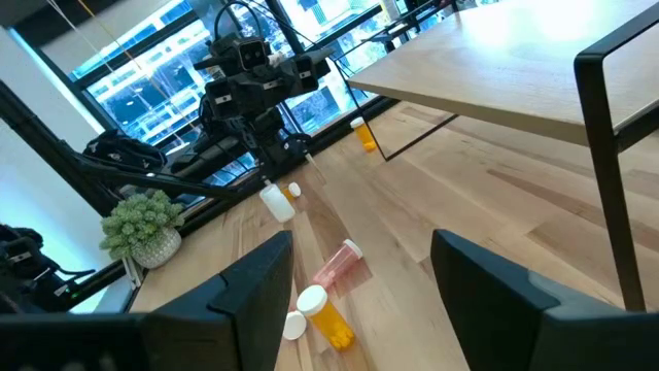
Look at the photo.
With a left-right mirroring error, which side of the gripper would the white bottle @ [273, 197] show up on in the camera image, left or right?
right
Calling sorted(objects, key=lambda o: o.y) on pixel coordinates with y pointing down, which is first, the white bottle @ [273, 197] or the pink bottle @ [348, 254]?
the white bottle
